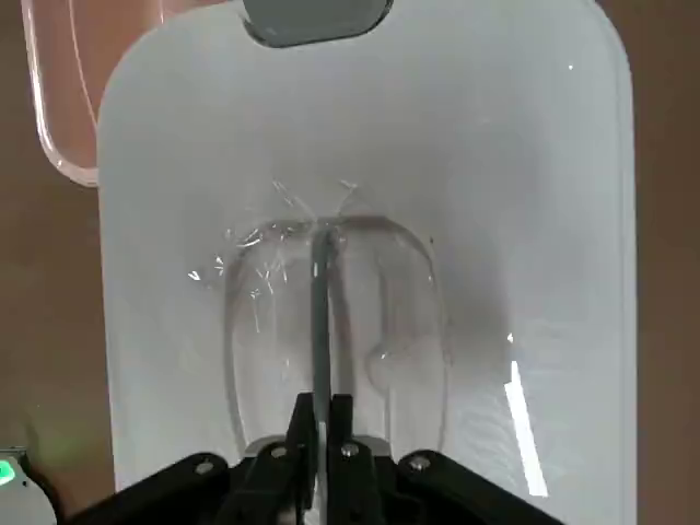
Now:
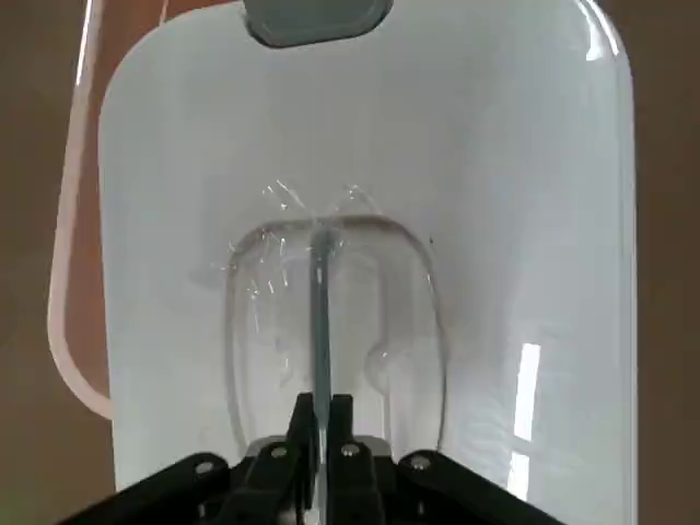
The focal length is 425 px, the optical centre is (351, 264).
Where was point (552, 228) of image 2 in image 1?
out of view
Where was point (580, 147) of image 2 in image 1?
out of view
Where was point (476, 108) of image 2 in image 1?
out of view
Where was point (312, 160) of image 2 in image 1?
out of view
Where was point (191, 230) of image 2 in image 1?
out of view
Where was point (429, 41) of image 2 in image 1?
out of view
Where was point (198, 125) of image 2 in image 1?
out of view
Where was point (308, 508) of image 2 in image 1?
on the gripper
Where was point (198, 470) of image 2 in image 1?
on the gripper
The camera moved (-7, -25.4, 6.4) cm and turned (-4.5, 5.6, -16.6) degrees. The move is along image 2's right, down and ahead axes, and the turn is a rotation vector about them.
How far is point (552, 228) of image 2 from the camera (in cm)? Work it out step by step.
Same point in image 1: out of view, so can't triangulate
Depth by eye ≈ 16.7 cm
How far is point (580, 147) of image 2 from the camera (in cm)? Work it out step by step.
Same point in image 1: out of view, so can't triangulate
Depth by eye ≈ 16.3 cm
